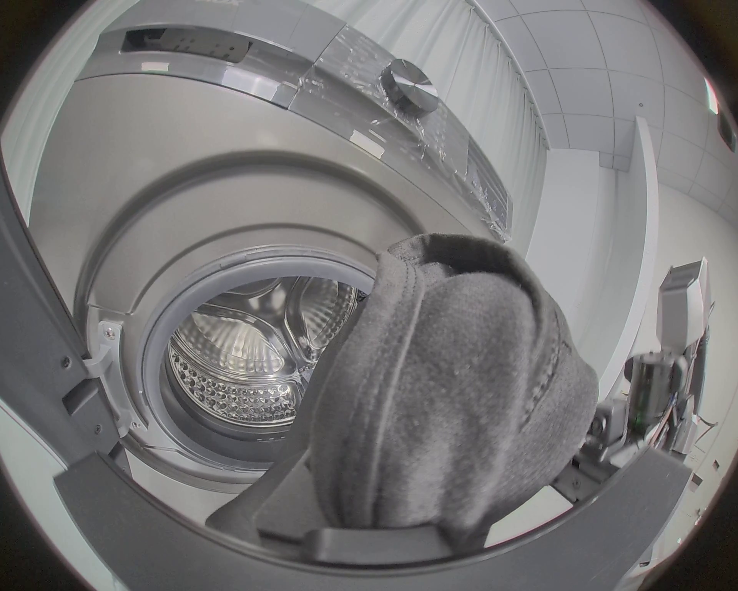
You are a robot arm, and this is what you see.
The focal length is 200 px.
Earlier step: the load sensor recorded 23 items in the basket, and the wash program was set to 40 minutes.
Prompt: Please report the distance between the lens and the drum at (245,354).
Response: 44.3 cm.

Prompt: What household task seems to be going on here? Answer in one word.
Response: Laundry

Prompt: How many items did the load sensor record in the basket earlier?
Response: The load sensor recorded 23 items in the basket.

Prompt: Can you see whether the spot at pixel (210,264) or the spot at pixel (456,173) is farther from the camera?
Response: The spot at pixel (456,173).

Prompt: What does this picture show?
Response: A gripper holds a bundled grey cloth item in front of an open front-loading washing machine with a shiny metal drum.

Prompt: Quick one: depth of the spot at pixel (532,164)?
Response: 145.2 cm.

